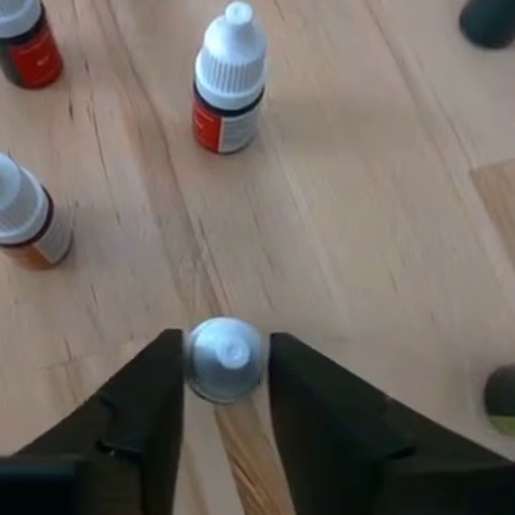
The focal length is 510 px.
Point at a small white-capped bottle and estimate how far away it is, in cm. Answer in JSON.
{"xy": [222, 359], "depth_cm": 9.7}
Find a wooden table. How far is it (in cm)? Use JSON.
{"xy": [391, 202], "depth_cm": 14.7}
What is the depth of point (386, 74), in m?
0.158
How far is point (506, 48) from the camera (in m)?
0.160
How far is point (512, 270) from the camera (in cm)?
14.2
